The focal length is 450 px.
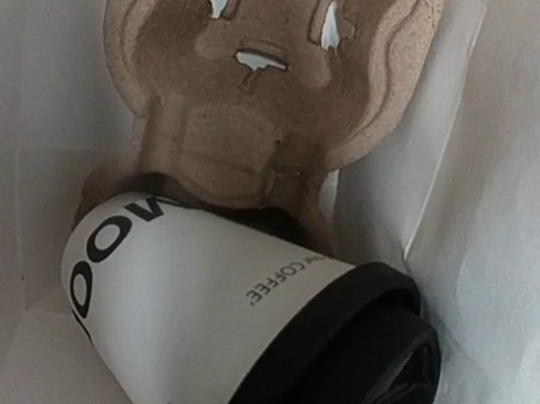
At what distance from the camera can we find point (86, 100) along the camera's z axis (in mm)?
168

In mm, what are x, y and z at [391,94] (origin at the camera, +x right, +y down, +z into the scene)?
(38, -33, 134)

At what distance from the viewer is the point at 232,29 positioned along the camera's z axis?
0.476 ft

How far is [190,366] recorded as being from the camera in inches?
3.90

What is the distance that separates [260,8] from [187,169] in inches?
2.37

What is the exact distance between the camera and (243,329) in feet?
0.314

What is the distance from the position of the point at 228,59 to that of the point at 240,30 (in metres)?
0.011

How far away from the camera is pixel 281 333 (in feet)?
0.294

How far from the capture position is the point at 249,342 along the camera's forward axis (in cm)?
9.3

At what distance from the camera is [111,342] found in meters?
0.120

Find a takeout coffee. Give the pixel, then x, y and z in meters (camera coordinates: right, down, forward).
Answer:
(194, 317), at (-0.018, 0.028, 0.104)

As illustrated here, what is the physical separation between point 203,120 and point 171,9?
0.039 m

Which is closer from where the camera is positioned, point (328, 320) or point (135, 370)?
point (328, 320)

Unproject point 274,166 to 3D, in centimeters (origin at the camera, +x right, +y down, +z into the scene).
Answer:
(0.2, -1.2, 15.6)

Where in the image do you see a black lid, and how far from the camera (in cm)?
(312, 390), 8.6 cm

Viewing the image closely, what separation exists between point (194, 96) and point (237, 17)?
1.21 inches

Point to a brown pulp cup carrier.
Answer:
[273,28]

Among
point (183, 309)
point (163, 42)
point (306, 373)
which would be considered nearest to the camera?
point (306, 373)

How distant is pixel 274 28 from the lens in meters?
0.146

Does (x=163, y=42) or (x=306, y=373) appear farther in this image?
(x=163, y=42)
